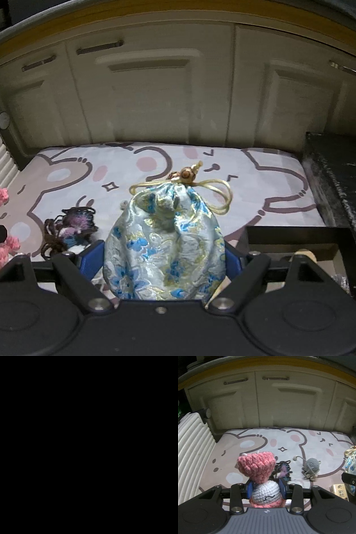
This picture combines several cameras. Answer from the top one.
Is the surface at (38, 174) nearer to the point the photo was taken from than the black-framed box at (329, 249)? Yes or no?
No.
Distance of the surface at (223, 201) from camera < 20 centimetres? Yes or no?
No.
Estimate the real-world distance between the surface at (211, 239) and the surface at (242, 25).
About 389 millimetres.
